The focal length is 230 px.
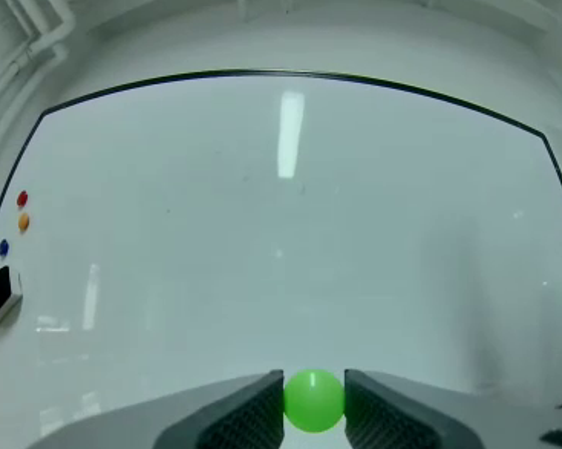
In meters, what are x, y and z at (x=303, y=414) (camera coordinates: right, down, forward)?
(0.009, 0.090, 0.087)

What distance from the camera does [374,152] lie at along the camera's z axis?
30.3 cm

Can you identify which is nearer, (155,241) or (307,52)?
(155,241)

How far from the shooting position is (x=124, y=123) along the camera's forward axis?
0.356 metres

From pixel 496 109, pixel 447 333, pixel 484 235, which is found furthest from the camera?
pixel 496 109

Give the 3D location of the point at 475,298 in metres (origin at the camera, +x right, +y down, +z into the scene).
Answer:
(0.247, 0.088, 0.224)

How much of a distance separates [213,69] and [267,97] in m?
0.133

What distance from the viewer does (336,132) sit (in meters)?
0.318

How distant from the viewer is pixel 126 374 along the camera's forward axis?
0.715 feet

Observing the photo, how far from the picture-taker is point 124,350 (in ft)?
0.750

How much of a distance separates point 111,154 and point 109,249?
0.532ft

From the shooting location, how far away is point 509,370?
183 mm

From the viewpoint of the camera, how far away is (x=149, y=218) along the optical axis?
0.286m

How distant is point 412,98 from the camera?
34.5 cm

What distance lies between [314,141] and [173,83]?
0.289 m

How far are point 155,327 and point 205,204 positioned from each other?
15.8 centimetres

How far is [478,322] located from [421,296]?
0.093 m

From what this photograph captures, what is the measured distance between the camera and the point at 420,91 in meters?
0.354

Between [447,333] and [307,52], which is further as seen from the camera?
[307,52]

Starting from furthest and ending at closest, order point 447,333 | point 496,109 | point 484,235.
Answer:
point 496,109 → point 484,235 → point 447,333

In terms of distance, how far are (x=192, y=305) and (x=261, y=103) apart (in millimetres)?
302

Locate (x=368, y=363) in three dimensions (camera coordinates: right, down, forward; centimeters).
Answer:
(9.2, 15.0, 20.9)
